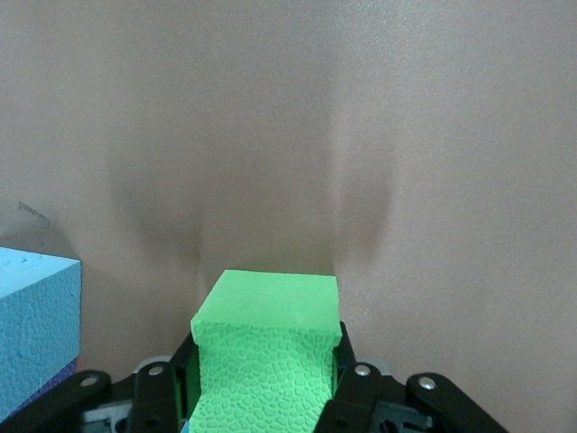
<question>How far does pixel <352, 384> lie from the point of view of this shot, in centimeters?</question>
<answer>I'd say 10.7 cm.</answer>
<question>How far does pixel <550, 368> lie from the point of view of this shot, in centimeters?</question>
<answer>I'd say 18.6 cm.</answer>
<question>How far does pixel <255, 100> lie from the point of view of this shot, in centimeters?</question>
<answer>I'd say 17.3 cm.</answer>
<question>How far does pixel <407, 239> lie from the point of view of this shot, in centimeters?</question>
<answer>I'd say 18.0 cm.</answer>
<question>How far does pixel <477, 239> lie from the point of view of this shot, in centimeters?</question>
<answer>I'd say 17.7 cm.</answer>
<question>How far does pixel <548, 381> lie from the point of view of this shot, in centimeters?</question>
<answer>I'd say 18.8 cm.</answer>
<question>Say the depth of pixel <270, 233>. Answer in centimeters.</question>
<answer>18.5 cm.</answer>
